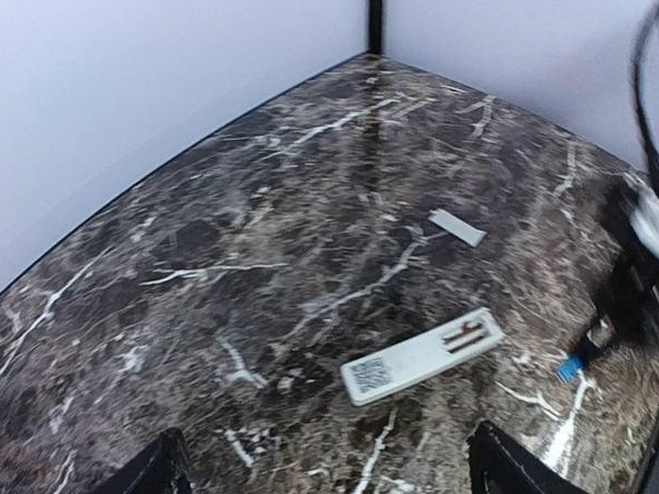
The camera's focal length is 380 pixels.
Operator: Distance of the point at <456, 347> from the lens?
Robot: 310 mm
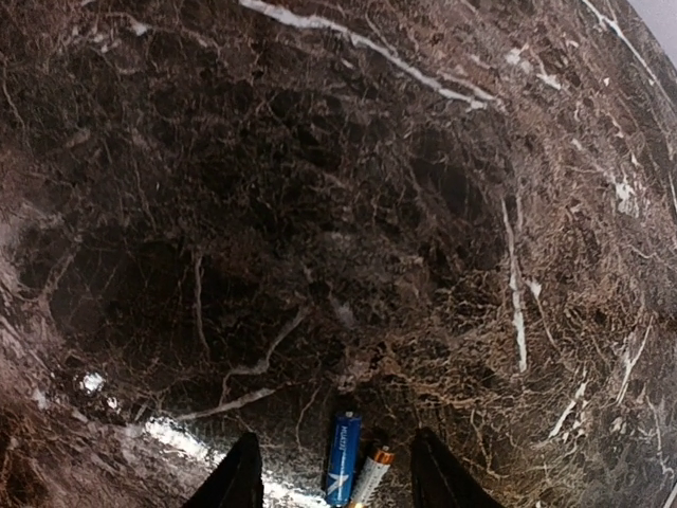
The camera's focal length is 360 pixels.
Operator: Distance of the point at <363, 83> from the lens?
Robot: 143 mm
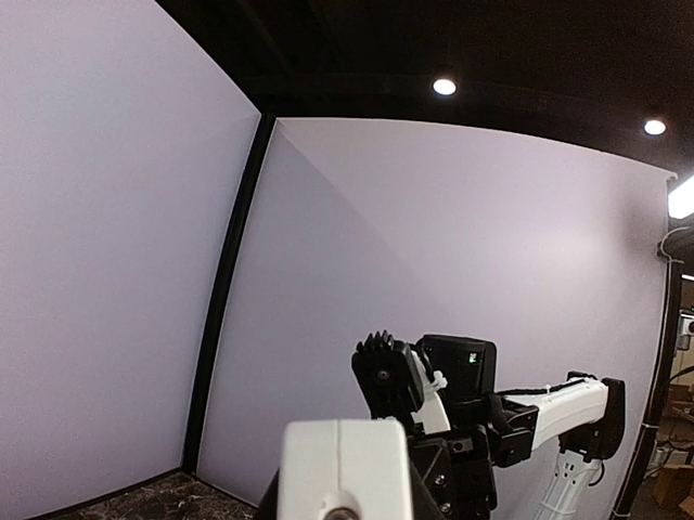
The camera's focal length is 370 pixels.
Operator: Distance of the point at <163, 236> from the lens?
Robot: 686 mm
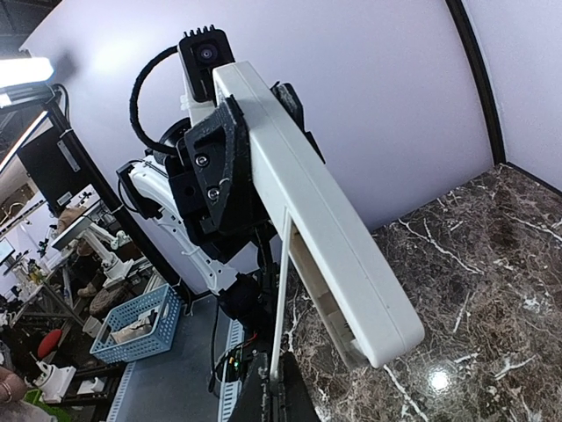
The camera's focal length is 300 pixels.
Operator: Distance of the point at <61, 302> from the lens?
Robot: 2676 mm
